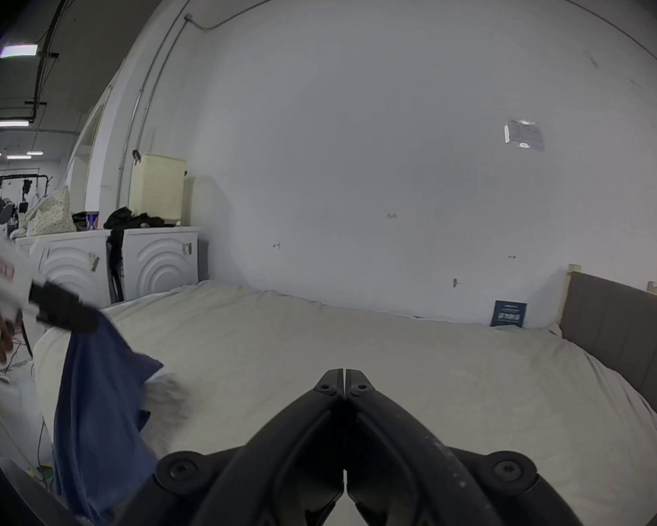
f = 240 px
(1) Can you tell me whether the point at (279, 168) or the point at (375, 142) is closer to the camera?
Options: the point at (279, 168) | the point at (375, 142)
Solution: the point at (375, 142)
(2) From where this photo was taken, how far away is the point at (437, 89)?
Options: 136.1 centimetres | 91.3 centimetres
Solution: 91.3 centimetres
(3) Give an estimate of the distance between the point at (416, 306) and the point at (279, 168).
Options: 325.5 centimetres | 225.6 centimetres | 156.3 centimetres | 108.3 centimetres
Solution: 108.3 centimetres
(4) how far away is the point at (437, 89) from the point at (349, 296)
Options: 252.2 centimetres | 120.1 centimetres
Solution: 120.1 centimetres
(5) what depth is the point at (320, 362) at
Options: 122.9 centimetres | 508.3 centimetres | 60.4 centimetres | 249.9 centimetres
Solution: 60.4 centimetres
